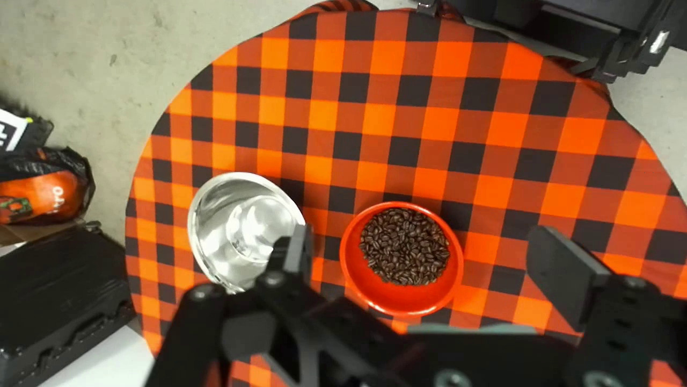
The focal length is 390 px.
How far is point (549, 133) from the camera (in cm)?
48.6
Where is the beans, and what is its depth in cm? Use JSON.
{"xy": [404, 247], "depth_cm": 56.1}
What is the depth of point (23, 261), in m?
1.568
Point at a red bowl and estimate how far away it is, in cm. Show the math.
Position in the image: (400, 298)
Edge pixels: (342, 241), (461, 278)
Apparent size = sqrt((461 - 342)^2 + (278 - 241)^2) = 125 px
True size: about 16.7 cm
Depth = focal length * true size / apparent size = 390 * 16.7 / 125 = 52.1 cm
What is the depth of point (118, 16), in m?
1.610
